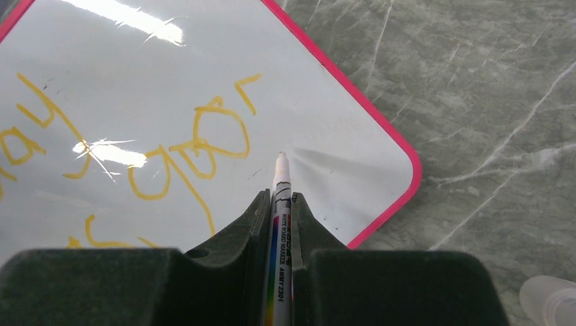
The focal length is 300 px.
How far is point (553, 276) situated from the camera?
0.684ft

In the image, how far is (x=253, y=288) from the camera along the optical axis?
7.9cm

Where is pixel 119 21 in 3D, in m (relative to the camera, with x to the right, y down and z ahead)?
(-0.116, -0.094, 0.195)

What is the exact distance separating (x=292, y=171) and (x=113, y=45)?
0.483ft

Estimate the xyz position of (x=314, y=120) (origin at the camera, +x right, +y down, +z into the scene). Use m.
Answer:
(0.014, -0.028, 0.198)

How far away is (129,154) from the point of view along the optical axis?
0.677 ft

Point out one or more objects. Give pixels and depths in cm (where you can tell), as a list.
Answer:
- whiteboard (326, 115): 19.7 cm
- white marker (281, 204): 12.7 cm
- clear cap (547, 299)

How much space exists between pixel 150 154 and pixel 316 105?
4.73 inches

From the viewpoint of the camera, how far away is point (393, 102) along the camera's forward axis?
0.259m

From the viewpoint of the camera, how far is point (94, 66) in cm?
19.8

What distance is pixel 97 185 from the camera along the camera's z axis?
21.0 cm

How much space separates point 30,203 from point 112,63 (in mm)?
120

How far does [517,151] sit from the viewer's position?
22.5 centimetres

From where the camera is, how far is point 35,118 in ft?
0.672

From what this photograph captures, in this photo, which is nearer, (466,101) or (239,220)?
(239,220)

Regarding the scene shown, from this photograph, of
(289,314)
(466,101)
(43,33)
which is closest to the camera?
(289,314)

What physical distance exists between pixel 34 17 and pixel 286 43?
16.8cm
